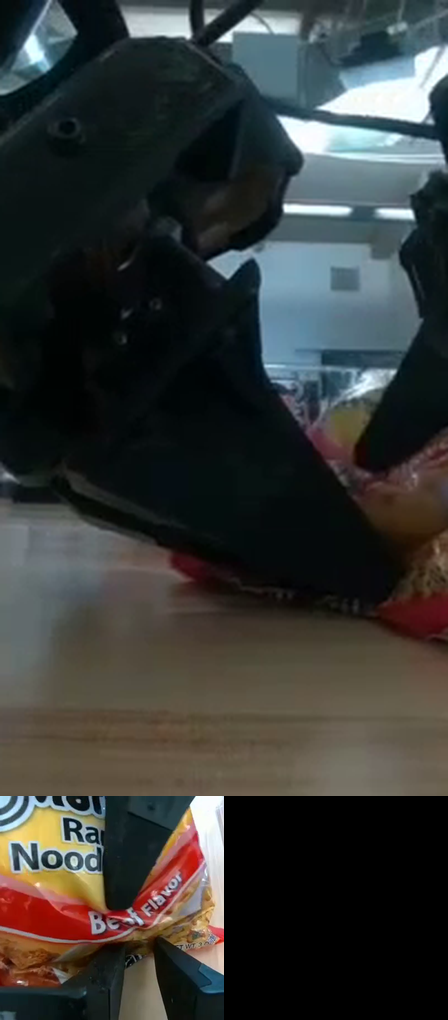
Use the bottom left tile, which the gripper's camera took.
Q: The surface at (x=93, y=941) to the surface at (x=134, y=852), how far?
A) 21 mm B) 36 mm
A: B)
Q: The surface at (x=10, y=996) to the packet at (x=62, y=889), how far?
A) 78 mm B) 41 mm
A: B)
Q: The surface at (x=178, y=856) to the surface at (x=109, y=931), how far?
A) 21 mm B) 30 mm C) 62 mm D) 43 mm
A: D)
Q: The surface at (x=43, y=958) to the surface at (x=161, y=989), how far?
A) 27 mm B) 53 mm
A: B)
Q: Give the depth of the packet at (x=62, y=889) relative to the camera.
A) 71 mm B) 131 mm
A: A)
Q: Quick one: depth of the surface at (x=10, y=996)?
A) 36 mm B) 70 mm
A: A)
